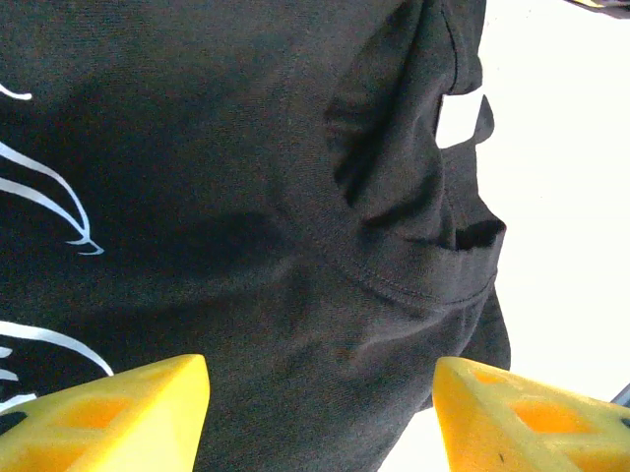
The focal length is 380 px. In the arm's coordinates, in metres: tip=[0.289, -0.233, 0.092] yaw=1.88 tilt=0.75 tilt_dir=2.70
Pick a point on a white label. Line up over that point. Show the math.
White label: pixel (461, 118)
Going straight down, the gripper lands at: (218, 324)
Offset right in the image ≈ 0.142 m
Offset up in the image ≈ 0.112 m
Image right, in the arm's axes = (cos(yaw), sin(yaw)) = (cos(1.88), sin(1.88)) = (-0.304, 0.953)
Image up, in the arm's axes = (-sin(yaw), cos(yaw)) = (-0.953, -0.304)
Move = offset right × image right + offset up × image up = 0.142 × (-0.304, 0.953) + 0.112 × (-0.953, -0.304) = (-0.150, 0.101) m
Target = tip + move = (0.289, -0.233) + (-0.150, 0.101) = (0.139, -0.132) m
Length of the move = √((-0.150)² + 0.101²) = 0.181 m
Lined up to begin with (within 0.02 m)? 0.181 ≥ 0.02, so no
